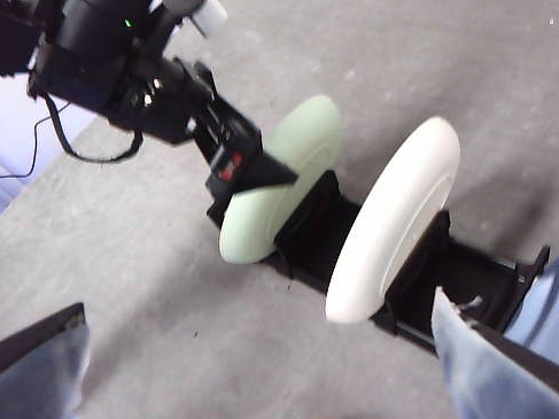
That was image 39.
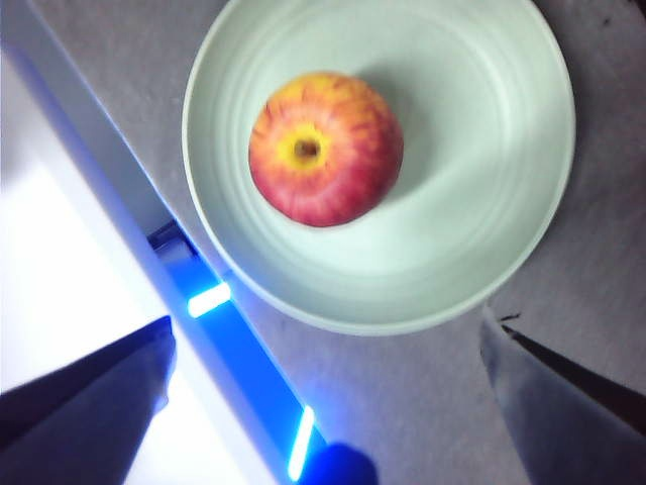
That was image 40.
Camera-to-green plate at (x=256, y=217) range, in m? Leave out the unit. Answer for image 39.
0.474
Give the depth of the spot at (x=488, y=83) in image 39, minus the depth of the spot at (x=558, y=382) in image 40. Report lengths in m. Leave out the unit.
0.575
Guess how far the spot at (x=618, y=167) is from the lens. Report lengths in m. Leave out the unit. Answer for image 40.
0.238
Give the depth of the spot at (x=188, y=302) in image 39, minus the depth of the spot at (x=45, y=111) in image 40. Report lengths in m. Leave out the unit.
0.325
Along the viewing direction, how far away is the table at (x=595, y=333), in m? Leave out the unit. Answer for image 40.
0.255
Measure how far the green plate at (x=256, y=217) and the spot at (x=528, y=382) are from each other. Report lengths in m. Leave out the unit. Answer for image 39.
0.386
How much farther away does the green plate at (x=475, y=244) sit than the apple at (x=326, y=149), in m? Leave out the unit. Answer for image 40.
0.054
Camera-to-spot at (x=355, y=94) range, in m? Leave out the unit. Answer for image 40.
0.193
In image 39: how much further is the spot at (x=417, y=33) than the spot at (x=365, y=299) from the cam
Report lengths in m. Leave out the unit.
0.352
